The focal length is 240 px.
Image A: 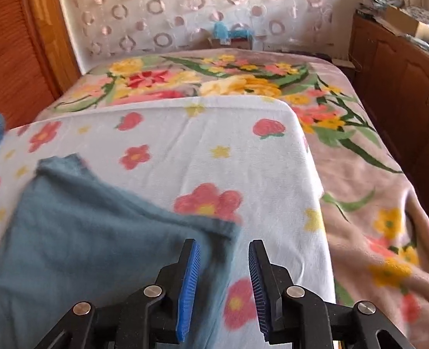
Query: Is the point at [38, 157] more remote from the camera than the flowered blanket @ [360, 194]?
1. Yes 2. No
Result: 2. No
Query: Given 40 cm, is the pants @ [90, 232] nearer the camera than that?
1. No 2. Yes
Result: 2. Yes
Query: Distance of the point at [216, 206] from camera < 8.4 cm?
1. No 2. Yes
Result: 1. No
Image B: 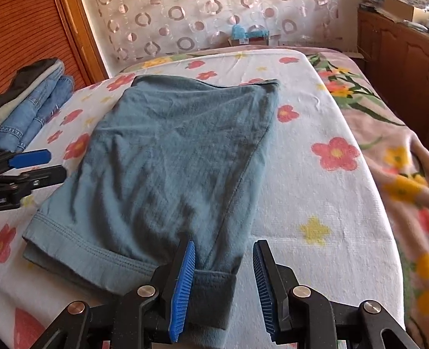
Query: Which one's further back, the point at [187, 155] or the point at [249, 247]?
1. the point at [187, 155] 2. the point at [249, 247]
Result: 1. the point at [187, 155]
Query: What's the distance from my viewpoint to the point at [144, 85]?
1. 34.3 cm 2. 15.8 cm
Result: 1. 34.3 cm
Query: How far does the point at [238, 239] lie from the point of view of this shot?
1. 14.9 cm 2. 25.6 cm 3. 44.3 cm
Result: 1. 14.9 cm
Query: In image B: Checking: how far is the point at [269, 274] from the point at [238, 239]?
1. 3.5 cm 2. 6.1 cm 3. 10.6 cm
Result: 2. 6.1 cm
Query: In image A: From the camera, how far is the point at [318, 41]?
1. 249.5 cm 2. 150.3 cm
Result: 2. 150.3 cm
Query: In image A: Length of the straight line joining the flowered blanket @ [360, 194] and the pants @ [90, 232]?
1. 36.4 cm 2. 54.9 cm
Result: 2. 54.9 cm
